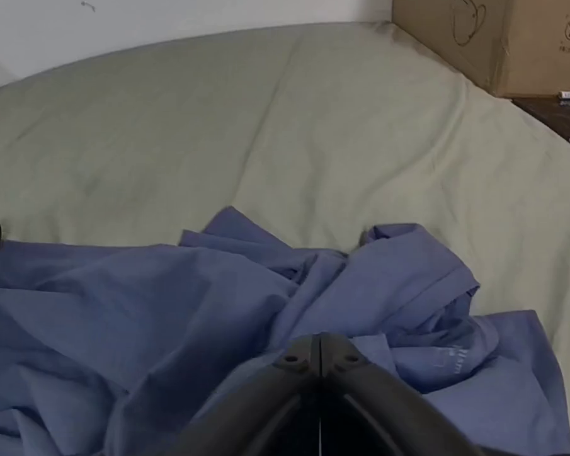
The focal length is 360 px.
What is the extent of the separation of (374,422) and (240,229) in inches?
9.76

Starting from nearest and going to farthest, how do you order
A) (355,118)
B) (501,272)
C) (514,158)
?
1. (501,272)
2. (514,158)
3. (355,118)

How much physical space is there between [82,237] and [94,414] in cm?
19.9

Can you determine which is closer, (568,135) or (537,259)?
(537,259)

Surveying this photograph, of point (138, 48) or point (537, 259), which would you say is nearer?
point (537, 259)

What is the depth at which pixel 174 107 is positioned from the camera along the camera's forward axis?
542 millimetres

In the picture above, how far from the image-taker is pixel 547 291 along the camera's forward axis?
0.791 ft

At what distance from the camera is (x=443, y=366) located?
0.184m

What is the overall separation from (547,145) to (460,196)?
205 millimetres

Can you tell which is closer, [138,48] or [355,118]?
[355,118]

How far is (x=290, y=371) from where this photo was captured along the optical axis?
0.090 metres

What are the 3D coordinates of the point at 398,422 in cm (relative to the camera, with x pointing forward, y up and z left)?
(6.6, -4.2, -2.3)

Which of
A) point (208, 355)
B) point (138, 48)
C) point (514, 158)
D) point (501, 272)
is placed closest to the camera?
point (208, 355)

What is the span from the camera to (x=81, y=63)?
883 mm

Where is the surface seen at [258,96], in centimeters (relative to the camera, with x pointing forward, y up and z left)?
(54.1, 20.7, 4.4)

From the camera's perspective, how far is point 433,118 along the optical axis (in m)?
0.457

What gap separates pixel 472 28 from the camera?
53.4cm

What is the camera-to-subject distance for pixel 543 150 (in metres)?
0.384

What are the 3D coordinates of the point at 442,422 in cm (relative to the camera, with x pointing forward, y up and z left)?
(6.4, -4.2, -3.2)

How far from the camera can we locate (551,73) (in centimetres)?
47.9

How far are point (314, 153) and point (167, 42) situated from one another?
2.496 ft

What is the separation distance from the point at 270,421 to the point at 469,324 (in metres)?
0.178

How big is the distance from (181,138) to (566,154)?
530 mm
